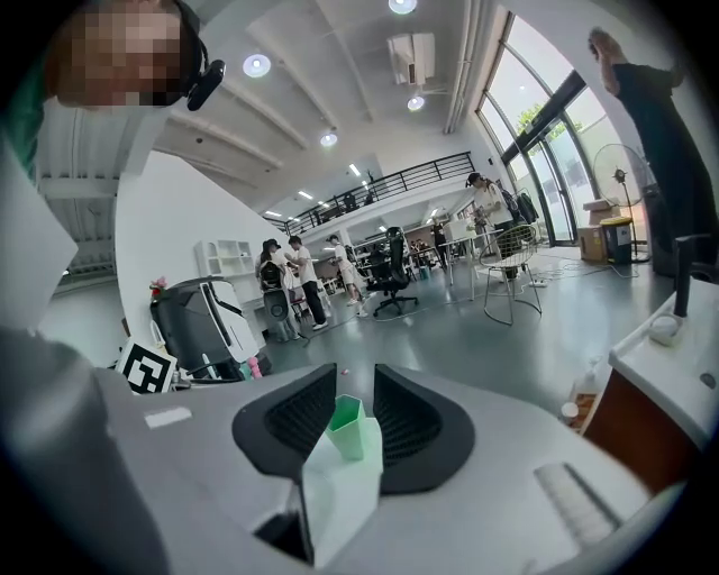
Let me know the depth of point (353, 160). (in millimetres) Approx. 5450 millimetres
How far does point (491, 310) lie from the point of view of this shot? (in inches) Approx. 53.0 inches
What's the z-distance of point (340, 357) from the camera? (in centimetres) Approx. 146.9 centimetres
